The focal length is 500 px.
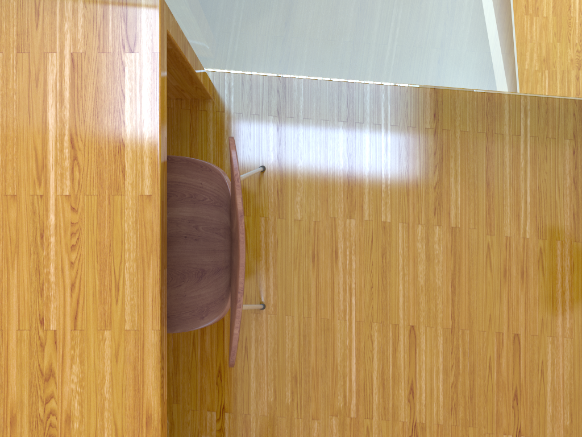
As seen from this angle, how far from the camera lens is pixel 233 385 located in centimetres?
150

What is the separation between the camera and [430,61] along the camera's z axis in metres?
1.27

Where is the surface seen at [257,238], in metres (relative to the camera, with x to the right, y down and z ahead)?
(-0.10, 0.06, 1.50)

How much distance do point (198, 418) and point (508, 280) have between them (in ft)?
3.33

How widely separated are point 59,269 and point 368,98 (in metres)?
0.99

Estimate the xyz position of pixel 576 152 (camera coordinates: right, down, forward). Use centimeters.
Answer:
(85, -20, 150)

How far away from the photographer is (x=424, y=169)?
1504mm

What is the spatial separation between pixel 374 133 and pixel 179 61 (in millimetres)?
626

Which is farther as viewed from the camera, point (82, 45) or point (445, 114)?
point (445, 114)

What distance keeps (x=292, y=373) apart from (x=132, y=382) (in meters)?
0.69

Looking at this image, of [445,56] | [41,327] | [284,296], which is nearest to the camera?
[41,327]

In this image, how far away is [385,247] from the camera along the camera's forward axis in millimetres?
1504

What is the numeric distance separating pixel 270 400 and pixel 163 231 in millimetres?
800

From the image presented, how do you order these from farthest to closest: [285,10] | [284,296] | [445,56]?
[284,296] → [445,56] → [285,10]

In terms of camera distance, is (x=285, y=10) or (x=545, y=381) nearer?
(x=285, y=10)

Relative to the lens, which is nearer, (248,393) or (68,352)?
(68,352)

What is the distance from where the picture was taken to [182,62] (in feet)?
3.76

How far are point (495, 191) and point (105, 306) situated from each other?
3.75 ft

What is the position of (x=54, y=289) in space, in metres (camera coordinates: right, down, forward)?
(-0.42, 0.13, 0.90)

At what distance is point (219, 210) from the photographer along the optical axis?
1.13 m

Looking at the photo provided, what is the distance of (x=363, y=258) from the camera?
1.50m

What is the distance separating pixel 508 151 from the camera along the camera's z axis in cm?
150

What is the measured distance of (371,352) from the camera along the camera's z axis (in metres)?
1.50
